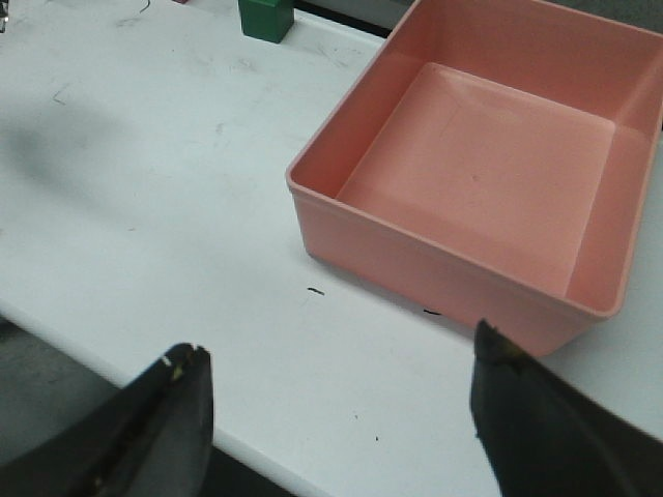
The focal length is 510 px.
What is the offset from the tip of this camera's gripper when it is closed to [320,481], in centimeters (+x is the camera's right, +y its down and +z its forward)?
(-0.8, 13.6, 23.5)

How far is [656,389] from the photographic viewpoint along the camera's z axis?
15.34 inches

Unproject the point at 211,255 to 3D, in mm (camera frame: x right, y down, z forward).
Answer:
(-103, 17, 452)

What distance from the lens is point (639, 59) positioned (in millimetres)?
488

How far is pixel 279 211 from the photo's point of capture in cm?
47.9

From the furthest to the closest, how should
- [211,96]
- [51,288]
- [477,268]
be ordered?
[211,96] > [51,288] > [477,268]

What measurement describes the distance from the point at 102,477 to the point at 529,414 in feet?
0.21

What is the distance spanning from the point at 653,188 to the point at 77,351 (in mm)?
538

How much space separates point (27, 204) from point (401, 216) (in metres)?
0.35

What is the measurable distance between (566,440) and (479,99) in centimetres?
53.7

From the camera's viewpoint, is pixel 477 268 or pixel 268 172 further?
pixel 268 172

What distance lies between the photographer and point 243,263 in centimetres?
44.8

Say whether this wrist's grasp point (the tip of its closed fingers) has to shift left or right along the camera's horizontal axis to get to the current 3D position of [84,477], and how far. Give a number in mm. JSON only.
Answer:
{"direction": "left", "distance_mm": 34}

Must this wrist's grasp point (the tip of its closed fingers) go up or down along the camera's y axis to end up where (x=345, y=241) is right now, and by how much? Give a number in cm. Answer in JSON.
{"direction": "up", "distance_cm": 2.8}

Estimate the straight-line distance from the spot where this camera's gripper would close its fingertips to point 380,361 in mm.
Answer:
293

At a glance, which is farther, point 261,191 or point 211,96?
point 211,96

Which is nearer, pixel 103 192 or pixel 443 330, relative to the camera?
pixel 443 330

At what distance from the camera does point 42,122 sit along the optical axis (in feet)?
1.77

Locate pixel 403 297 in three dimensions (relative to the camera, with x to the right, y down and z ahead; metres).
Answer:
(0.063, 0.052, 0.429)

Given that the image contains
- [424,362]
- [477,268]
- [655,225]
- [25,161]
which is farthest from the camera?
[25,161]

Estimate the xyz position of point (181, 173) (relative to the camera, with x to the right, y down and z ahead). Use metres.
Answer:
(-0.145, -0.062, 0.504)

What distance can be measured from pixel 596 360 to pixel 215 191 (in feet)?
1.18

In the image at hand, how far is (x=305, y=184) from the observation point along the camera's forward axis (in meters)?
0.41

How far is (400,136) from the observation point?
0.53 meters

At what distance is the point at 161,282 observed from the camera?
43.6 cm

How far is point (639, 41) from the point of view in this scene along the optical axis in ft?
1.56

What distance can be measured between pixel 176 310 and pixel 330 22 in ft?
1.37
